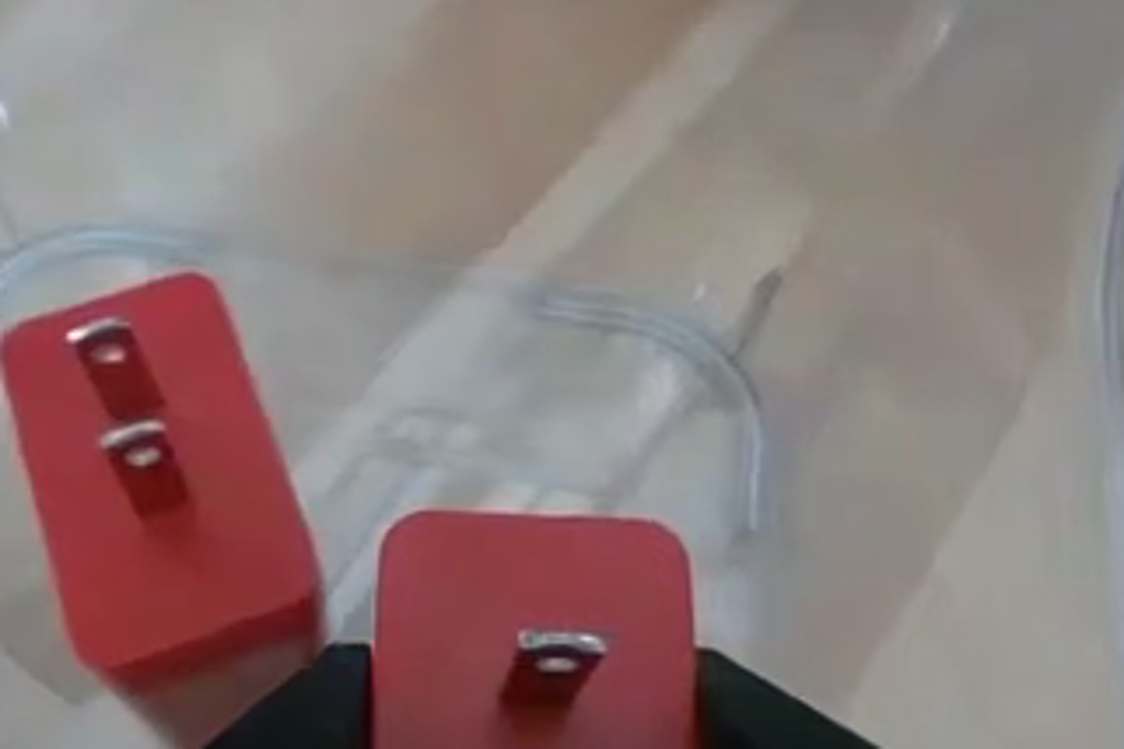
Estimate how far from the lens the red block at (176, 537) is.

approx. 12.2 centimeters

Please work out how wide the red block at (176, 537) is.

approx. 2.7 centimeters

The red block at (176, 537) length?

approx. 4.6 centimeters

